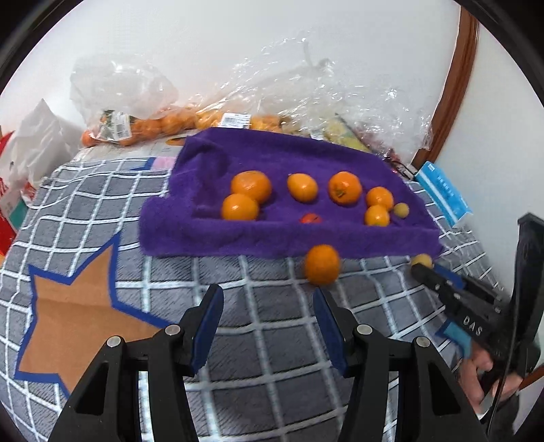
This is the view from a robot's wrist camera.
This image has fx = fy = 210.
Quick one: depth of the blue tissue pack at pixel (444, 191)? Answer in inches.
about 12.9 inches
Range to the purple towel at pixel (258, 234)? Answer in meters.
about 0.167 meters
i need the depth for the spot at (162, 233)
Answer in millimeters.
about 146 millimeters
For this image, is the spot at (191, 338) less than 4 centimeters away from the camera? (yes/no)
no
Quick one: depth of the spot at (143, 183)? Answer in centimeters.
about 22.0 centimeters
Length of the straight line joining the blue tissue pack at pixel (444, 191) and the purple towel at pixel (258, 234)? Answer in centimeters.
about 43.3 centimeters
